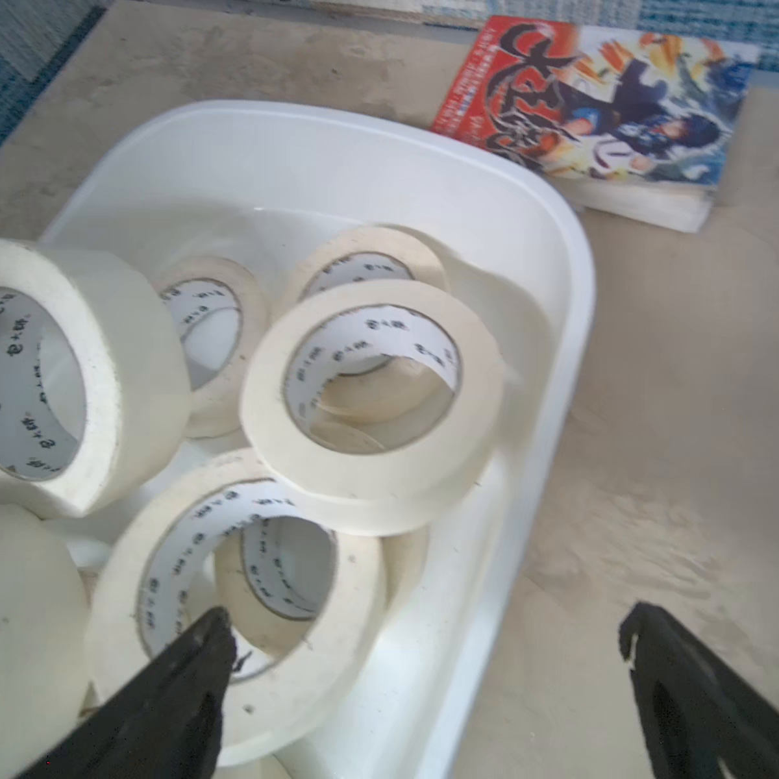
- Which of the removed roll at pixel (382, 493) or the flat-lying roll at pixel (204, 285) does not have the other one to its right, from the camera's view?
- The removed roll.
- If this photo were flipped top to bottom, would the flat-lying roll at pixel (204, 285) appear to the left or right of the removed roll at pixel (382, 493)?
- Left.
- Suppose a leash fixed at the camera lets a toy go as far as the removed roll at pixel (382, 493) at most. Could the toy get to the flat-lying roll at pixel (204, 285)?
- No.
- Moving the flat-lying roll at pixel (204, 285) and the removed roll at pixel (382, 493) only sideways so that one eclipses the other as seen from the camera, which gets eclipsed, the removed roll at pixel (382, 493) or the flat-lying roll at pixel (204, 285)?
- The flat-lying roll.
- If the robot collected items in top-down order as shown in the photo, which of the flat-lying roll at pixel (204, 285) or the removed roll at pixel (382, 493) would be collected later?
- The removed roll.
